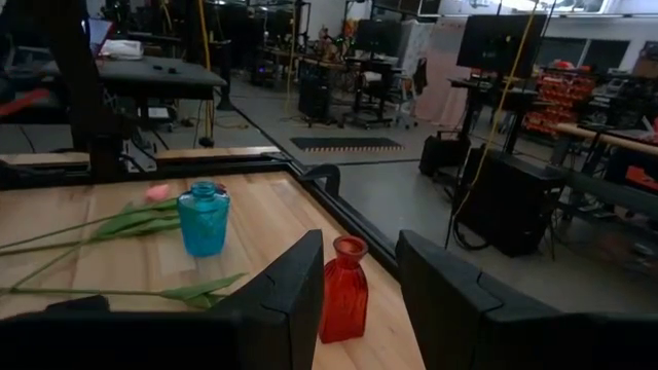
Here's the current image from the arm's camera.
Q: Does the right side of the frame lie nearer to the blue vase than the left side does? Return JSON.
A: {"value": "no"}
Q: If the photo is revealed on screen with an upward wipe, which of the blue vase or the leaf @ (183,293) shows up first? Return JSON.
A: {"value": "the leaf"}
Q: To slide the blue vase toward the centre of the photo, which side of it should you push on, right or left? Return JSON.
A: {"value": "left"}
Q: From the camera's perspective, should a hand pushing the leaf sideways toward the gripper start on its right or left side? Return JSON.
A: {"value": "left"}
